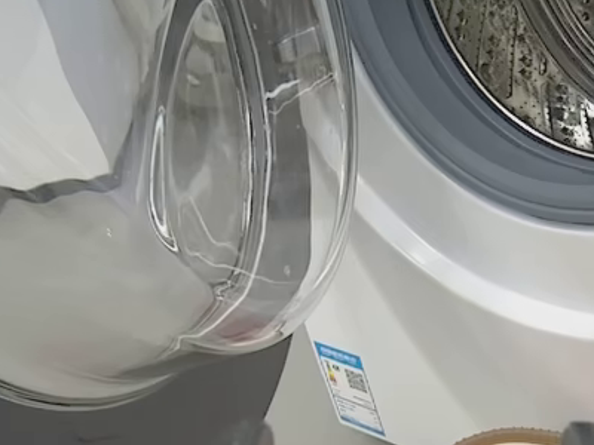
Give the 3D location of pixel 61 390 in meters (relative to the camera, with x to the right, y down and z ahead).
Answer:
(-0.097, 0.071, 0.311)

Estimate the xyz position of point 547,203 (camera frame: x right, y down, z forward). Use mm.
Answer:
(172, -14, 491)

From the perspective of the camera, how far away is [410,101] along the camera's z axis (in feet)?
1.81

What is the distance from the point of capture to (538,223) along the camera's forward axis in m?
0.51

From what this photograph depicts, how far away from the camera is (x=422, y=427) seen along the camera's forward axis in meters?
0.69

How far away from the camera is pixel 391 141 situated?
0.58 meters

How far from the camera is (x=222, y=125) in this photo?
35.2 centimetres

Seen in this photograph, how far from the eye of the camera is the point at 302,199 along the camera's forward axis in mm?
388

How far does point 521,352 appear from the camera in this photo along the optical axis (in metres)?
0.55

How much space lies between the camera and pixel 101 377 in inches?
12.72

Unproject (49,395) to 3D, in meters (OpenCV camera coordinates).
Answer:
(-0.101, 0.072, 0.308)

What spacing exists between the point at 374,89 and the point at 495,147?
0.10 m

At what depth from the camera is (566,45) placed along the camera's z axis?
603 mm
